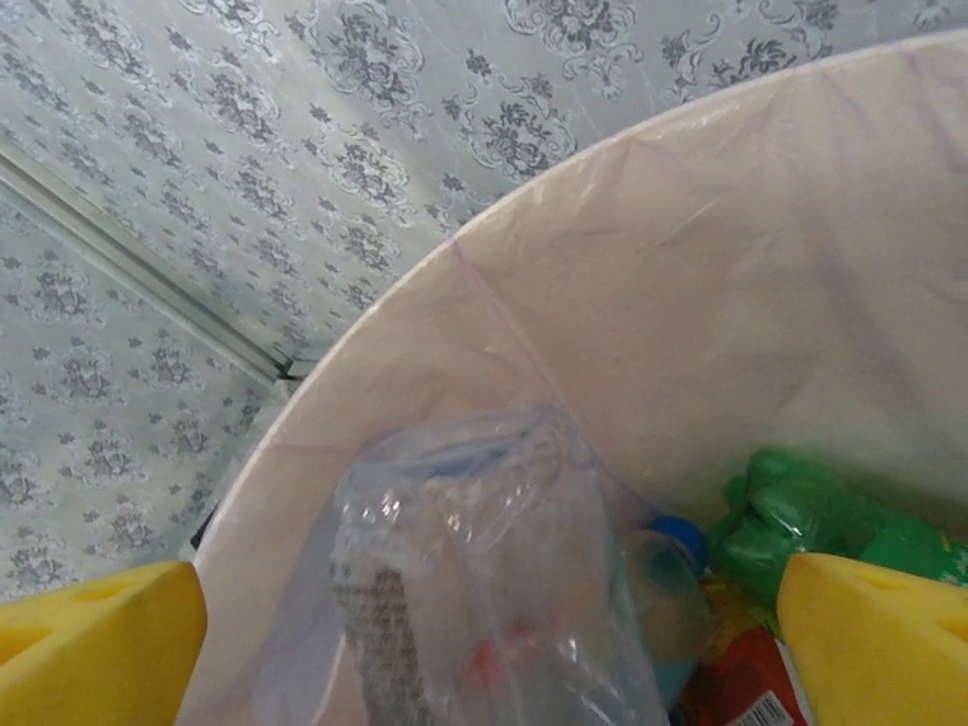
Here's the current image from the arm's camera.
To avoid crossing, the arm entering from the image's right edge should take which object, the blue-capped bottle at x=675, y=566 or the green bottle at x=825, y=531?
The green bottle

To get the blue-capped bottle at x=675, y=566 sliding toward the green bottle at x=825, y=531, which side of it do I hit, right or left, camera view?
Left

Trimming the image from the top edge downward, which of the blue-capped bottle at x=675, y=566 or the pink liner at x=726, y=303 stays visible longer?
The blue-capped bottle

